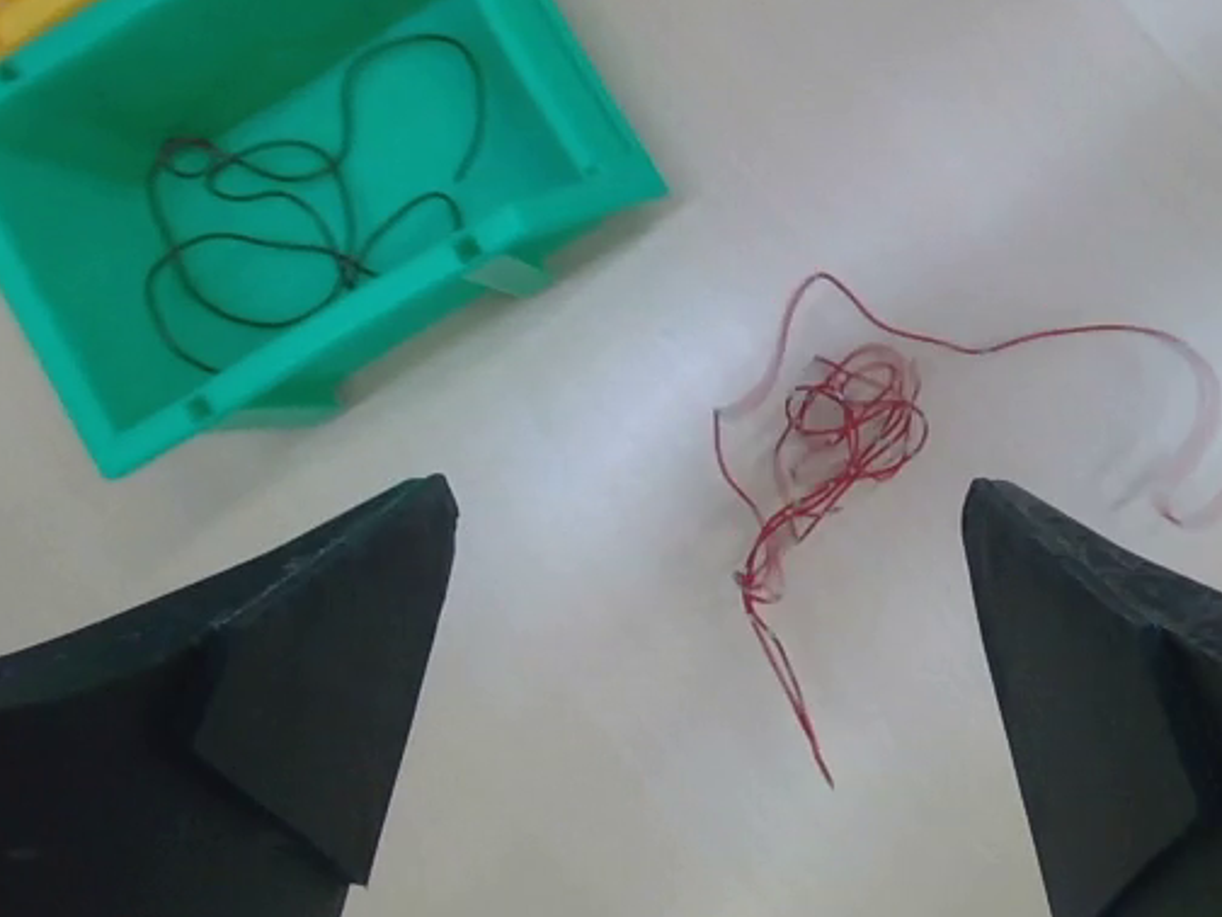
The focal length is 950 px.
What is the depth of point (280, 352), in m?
0.262
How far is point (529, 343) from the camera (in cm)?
33.9
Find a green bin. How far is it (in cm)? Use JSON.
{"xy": [277, 212], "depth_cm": 33.7}
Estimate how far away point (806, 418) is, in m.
0.335
